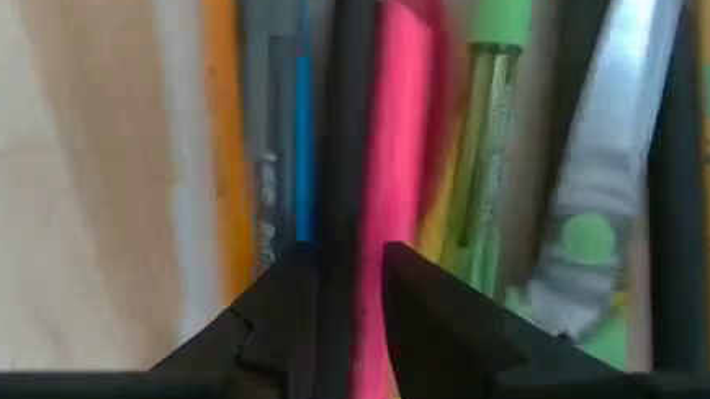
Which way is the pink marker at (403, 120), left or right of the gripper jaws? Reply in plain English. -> Right, no doubt.
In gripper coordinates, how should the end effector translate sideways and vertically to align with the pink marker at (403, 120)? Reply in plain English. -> To center the pink marker at (403, 120) on the tool axis, the gripper moves 1.1cm right and 2.8cm up.
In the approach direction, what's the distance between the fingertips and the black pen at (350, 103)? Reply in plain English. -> Around 1.1cm to go.
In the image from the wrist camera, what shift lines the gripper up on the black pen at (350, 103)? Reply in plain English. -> 0.1cm right and 3.0cm up to line up with the black pen at (350, 103).
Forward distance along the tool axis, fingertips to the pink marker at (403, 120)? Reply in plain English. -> 0.8cm ahead.
